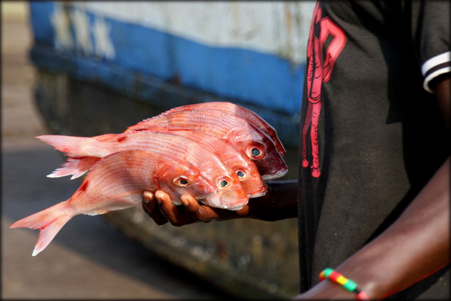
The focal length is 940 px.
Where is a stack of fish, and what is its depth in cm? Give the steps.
Position in the image: (165, 163)
Opposite edges: (10, 226), (278, 140)
Size in the image = √((278 - 10)² + (226 - 140)²) = 281 px
Actual size ≈ 41.9 cm
Distance from the camera = focal length × actual size / size in the image = 940 × 41.9 / 281 = 140.2 cm
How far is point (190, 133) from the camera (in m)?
1.385
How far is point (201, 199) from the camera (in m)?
1.377
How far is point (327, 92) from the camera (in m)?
1.233
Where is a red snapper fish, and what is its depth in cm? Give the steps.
Position in the image: (191, 134)
Opposite edges: (69, 158), (253, 162)
Size in the image = √((253 - 69)² + (162 - 158)²) = 184 px
Actual size ≈ 26.9 cm
Distance from the camera = focal length × actual size / size in the image = 940 × 26.9 / 184 = 137.4 cm
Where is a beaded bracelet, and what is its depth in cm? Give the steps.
Position in the image: (343, 282)
Opposite edges: (322, 270), (369, 298)
Size in the image = √((369 - 322)² + (298 - 270)²) = 55 px
Actual size ≈ 6.0 cm
Distance from the camera = focal length × actual size / size in the image = 940 × 6.0 / 55 = 102.5 cm
